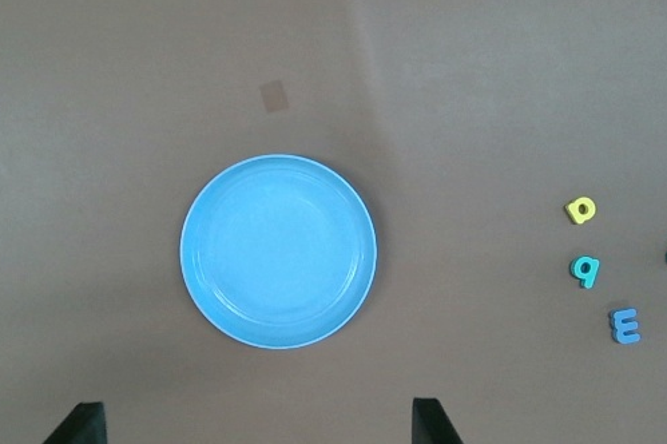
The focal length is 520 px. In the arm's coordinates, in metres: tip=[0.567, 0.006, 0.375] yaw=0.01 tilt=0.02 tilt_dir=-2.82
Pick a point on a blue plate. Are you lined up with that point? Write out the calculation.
Blue plate: pixel (277, 252)
Spot straight below the gripper: (292, 239)
Gap right in the picture ≈ -0.016 m
Gap up in the picture ≈ -0.012 m
Picture right, in the arm's axes = (cos(yaw), sin(yaw)) = (cos(0.01), sin(0.01)) = (1.000, 0.010)
Picture up, in the arm's axes = (-sin(yaw), cos(yaw)) = (-0.010, 1.000)
Move = gap right × picture right + gap up × picture up = -0.016 × (1.000, 0.010) + (-0.012) × (-0.010, 1.000) = (-0.016, -0.012) m
New position = tip + move = (0.567, 0.006) + (-0.016, -0.012) = (0.551, -0.006) m
Distance to move = √((-0.016)² + (-0.012)²) = 0.02000 m
Lined up (within 0.02 m)? 0.02000 ≥ 0.02, so no
